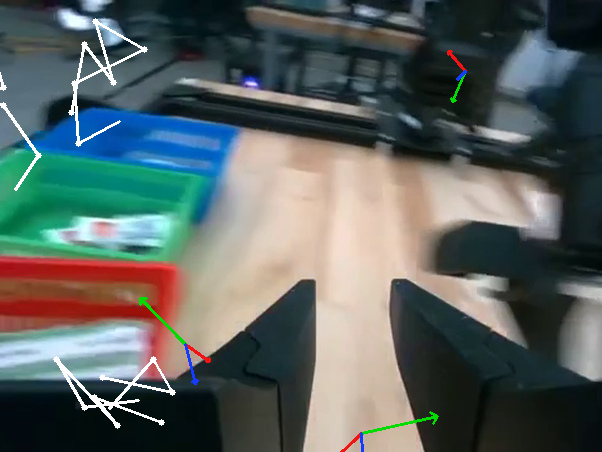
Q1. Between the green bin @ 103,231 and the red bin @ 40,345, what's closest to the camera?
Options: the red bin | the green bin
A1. the red bin

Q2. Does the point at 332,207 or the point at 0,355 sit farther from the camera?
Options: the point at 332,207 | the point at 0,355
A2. the point at 332,207

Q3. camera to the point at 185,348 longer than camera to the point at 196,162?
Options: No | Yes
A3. No

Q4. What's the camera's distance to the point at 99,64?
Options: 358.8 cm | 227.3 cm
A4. 358.8 cm

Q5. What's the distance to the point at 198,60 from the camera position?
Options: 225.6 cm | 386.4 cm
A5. 386.4 cm

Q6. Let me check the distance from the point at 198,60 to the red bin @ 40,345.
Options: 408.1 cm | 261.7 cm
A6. 408.1 cm

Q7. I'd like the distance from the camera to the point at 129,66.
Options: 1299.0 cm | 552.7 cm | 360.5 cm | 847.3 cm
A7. 360.5 cm

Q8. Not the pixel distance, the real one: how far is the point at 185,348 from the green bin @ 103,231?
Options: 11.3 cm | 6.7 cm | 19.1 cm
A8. 11.3 cm

